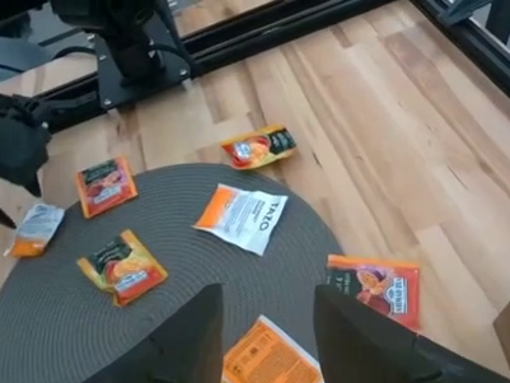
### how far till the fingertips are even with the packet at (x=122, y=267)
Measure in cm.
It's 27.8cm.

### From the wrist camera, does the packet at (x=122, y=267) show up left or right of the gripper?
That's left.

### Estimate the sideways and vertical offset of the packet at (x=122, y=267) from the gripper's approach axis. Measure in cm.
Move the gripper 12.1cm left and 12.4cm down.

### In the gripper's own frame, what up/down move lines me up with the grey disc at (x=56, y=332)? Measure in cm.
You'd move 17.7cm down.

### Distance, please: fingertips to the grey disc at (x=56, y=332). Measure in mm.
I estimate 352mm.

